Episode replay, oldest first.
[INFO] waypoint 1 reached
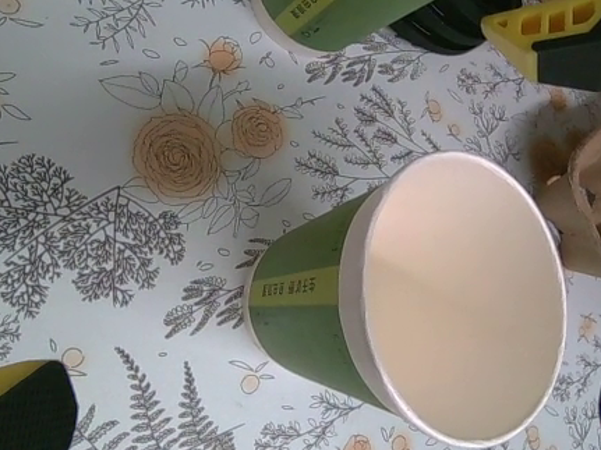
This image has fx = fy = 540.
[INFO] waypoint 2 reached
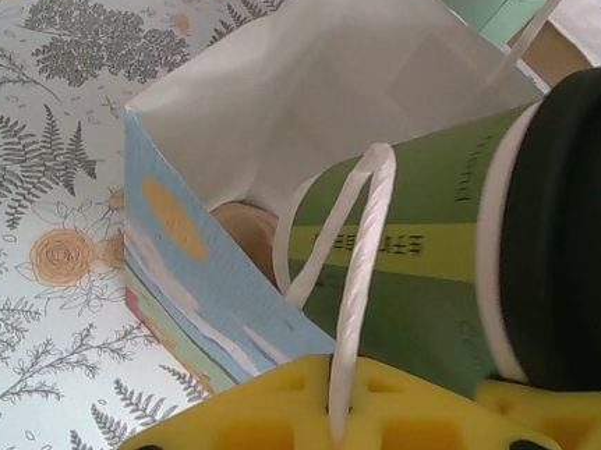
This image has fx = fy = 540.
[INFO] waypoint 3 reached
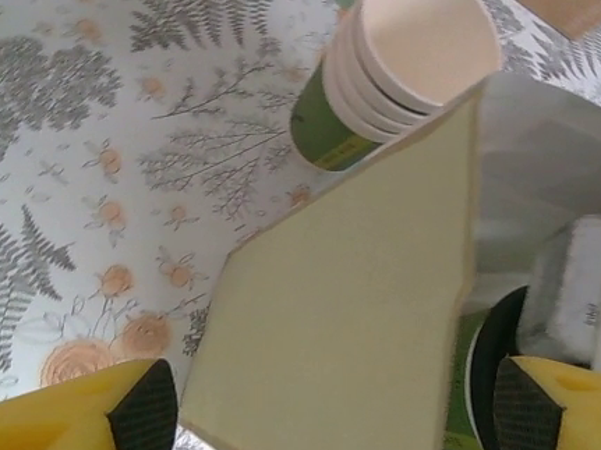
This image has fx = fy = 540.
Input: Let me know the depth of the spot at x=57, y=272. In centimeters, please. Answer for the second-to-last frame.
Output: 37.9
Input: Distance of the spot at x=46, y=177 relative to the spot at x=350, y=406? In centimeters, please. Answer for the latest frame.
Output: 27.6
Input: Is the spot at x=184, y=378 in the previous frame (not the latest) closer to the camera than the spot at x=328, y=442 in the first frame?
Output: no
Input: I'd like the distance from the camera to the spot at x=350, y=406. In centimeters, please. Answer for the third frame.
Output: 14.3
